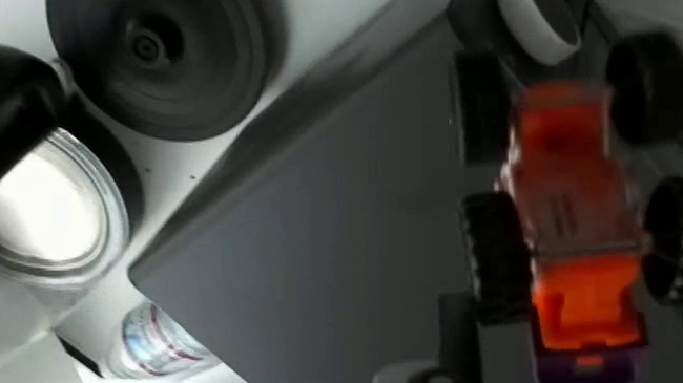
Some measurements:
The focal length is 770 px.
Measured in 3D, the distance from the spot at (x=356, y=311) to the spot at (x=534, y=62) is 5.4 in.
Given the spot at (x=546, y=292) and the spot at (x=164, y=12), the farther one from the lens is the spot at (x=164, y=12).
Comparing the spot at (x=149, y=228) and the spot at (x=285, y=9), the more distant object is the spot at (x=149, y=228).
